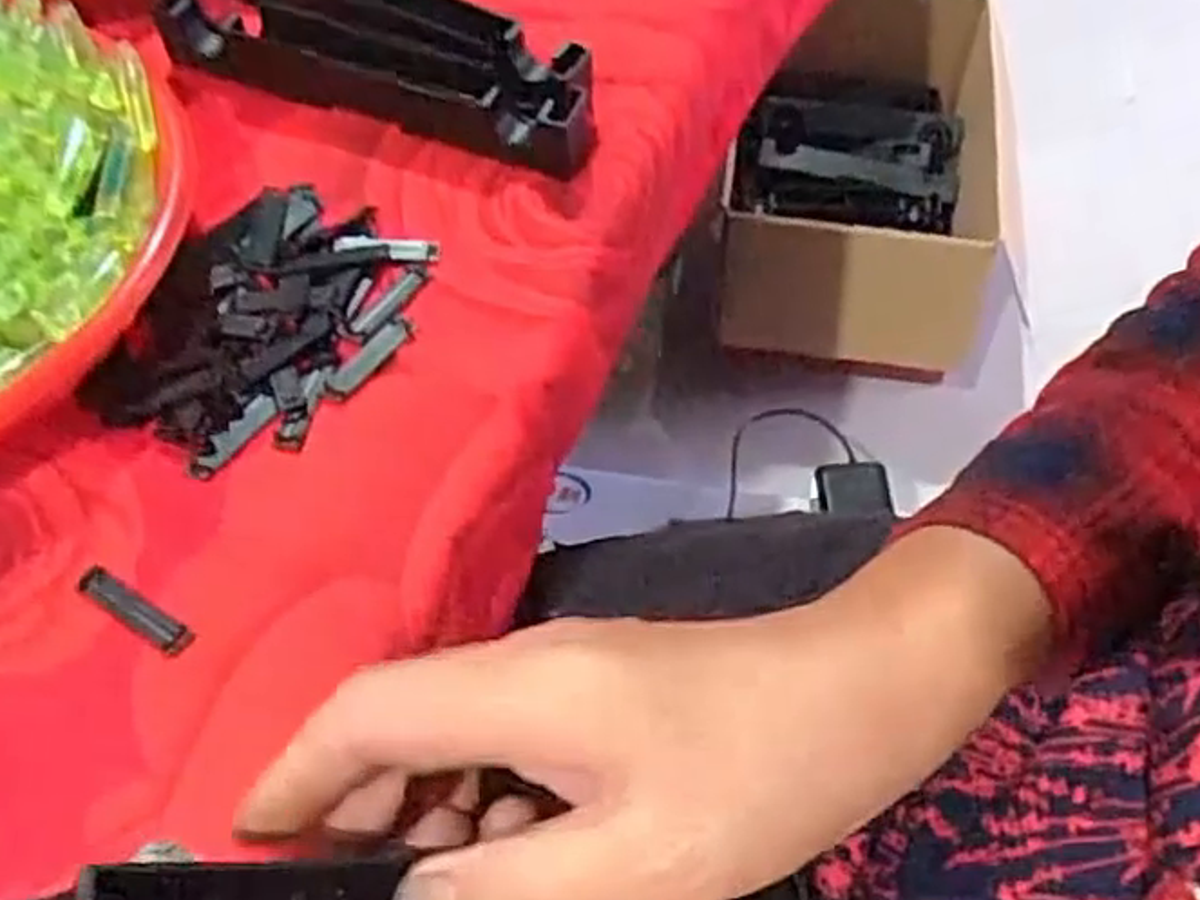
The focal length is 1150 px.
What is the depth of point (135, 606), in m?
0.37
